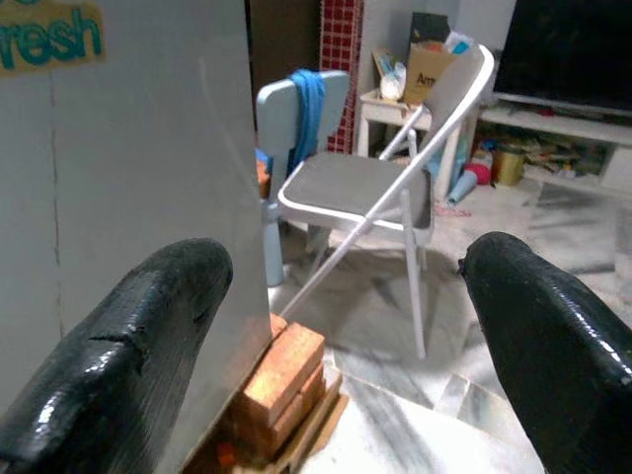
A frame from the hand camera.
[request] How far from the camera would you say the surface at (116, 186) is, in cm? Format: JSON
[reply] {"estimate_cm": 38.1}
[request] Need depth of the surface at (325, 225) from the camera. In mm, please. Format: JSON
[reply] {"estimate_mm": 914}
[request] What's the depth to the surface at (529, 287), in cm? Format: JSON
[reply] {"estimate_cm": 7.5}
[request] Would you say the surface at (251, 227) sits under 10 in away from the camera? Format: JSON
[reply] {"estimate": false}
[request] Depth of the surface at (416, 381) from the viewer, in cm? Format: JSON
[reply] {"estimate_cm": 98.2}
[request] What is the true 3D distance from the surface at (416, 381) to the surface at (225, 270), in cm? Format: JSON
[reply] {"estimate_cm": 98.8}
